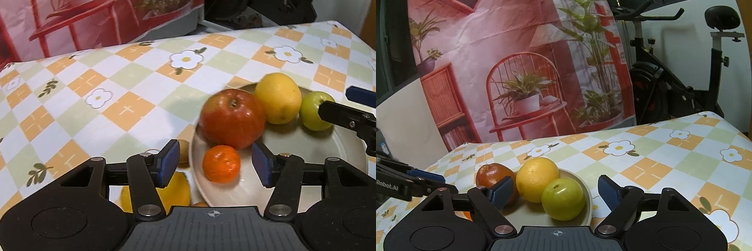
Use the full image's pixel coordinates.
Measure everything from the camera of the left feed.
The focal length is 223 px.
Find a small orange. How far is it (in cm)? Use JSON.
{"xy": [221, 163], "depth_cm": 19.4}
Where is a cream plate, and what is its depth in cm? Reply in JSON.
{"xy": [349, 153], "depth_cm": 21.3}
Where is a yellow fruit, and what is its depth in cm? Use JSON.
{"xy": [174, 191], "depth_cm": 16.3}
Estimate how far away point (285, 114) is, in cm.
23.2
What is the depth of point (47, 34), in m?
0.585
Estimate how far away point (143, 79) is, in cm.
32.4
